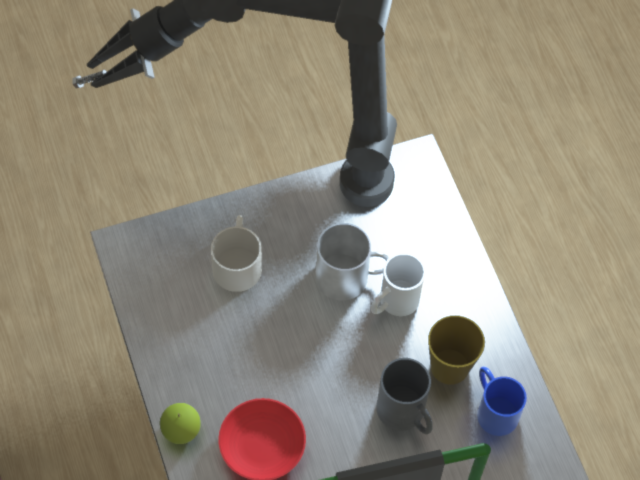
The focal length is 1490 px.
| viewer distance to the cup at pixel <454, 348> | 2.46 metres. |
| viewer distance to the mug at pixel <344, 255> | 2.54 metres. |
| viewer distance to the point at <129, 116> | 3.52 metres. |
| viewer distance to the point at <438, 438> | 2.39 metres. |
